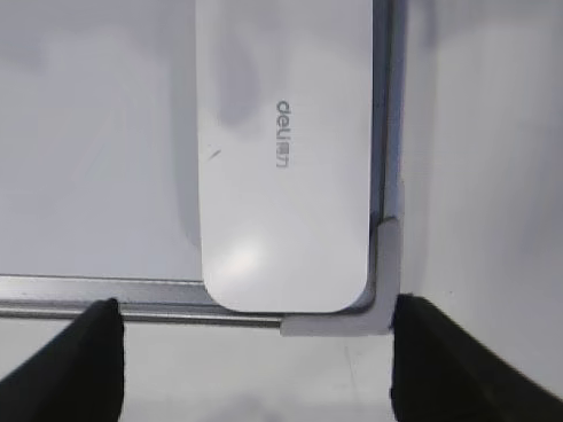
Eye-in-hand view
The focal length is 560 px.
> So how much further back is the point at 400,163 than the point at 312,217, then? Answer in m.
0.036 m.
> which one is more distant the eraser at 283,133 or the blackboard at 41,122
The blackboard.
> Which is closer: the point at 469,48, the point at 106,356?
The point at 106,356.
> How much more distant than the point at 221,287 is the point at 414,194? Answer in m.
0.037 m.
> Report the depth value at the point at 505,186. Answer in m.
0.243 m.
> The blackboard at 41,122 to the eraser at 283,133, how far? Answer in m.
0.112 m.
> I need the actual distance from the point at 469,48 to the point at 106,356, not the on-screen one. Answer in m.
0.195 m.
